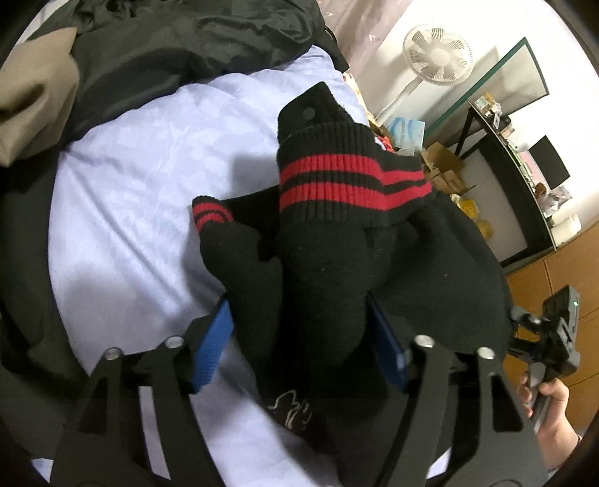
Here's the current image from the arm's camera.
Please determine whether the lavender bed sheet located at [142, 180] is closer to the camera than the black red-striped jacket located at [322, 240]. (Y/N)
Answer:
N
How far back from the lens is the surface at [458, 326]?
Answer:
About 11.3 cm
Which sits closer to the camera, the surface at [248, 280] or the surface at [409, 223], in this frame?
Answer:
The surface at [248, 280]
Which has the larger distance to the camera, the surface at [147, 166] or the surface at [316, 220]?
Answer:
The surface at [147, 166]
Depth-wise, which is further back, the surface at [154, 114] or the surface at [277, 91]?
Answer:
The surface at [277, 91]
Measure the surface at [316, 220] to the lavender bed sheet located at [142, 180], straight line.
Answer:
About 16.0 cm
